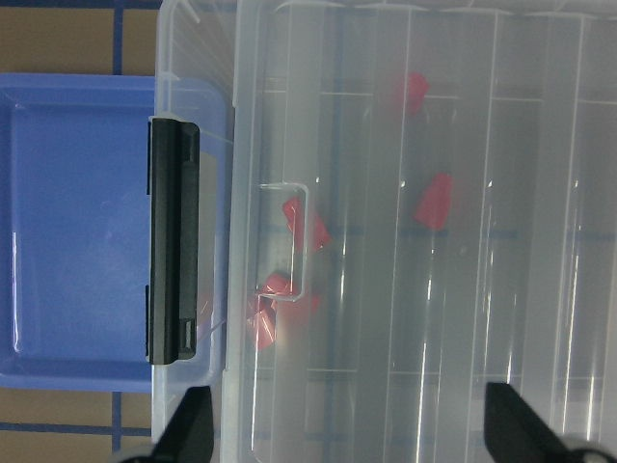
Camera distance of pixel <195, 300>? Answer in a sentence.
In this image, the depth of pixel <195, 300> is roughly 13.1 inches.

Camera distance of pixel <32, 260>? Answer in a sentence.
In this image, the depth of pixel <32, 260> is roughly 19.4 inches.

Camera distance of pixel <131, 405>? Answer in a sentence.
In this image, the depth of pixel <131, 405> is roughly 19.8 inches.

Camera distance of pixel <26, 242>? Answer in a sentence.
In this image, the depth of pixel <26, 242> is roughly 19.4 inches.

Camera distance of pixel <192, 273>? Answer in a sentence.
In this image, the depth of pixel <192, 273> is roughly 13.0 inches.

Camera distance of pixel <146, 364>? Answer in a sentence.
In this image, the depth of pixel <146, 364> is roughly 19.5 inches.

